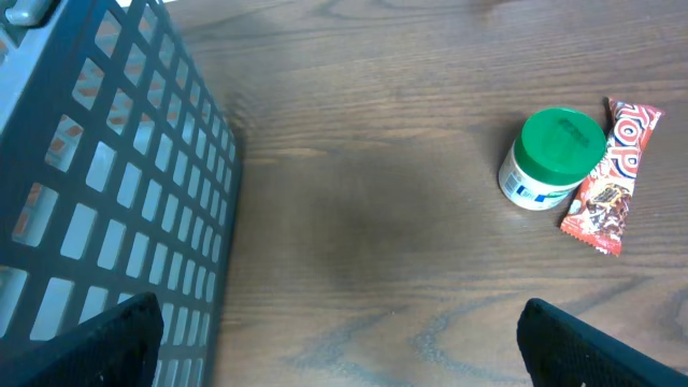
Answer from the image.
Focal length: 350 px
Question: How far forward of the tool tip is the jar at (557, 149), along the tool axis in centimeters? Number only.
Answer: 20.4

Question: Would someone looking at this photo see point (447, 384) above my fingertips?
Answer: no

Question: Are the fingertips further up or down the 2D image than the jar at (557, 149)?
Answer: down

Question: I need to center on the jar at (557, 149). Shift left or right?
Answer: right

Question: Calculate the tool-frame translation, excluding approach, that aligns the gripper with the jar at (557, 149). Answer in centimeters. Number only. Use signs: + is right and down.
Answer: (17.5, 2.2)

